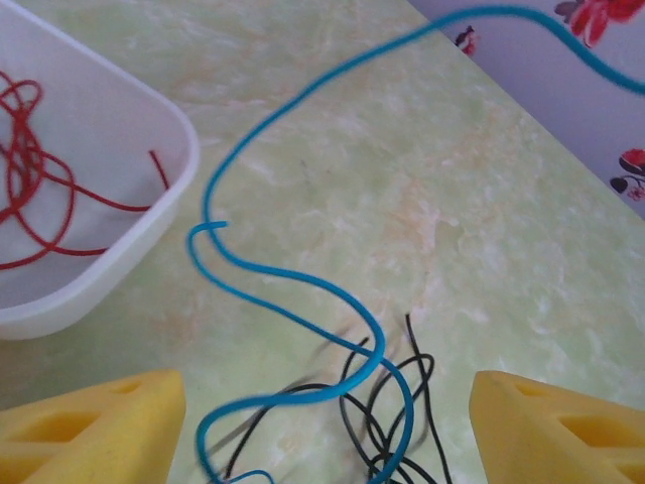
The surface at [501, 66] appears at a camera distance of 0.590 m.
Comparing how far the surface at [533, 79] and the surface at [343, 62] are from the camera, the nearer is the surface at [343, 62].
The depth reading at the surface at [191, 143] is 0.235 m.
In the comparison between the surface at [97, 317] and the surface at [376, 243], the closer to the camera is the surface at [97, 317].
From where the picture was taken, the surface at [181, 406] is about 0.095 m away.
